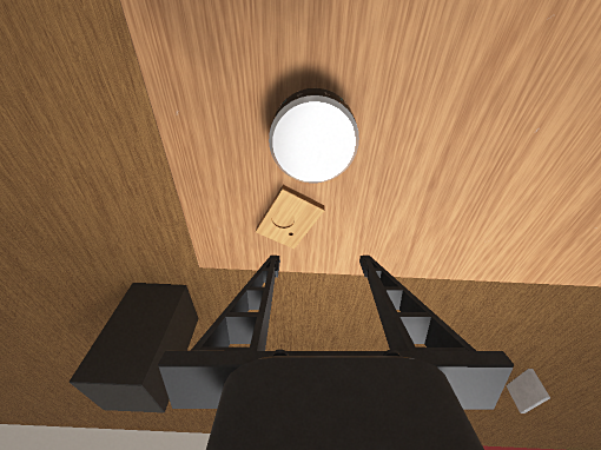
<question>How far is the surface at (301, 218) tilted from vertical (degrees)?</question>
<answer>Approximately 88 deg.</answer>
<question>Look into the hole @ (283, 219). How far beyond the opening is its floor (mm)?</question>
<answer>Approximately 3 millimeters.</answer>
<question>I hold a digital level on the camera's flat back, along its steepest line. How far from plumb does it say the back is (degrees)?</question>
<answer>Approximately 51 deg.</answer>
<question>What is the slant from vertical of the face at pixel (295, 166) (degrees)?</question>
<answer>Approximately 90 deg.</answer>
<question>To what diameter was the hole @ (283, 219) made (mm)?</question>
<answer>Approximately 29 millimeters.</answer>
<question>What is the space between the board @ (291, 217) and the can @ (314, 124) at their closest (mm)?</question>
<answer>Approximately 29 millimeters.</answer>
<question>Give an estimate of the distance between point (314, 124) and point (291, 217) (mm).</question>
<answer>Approximately 131 millimeters.</answer>
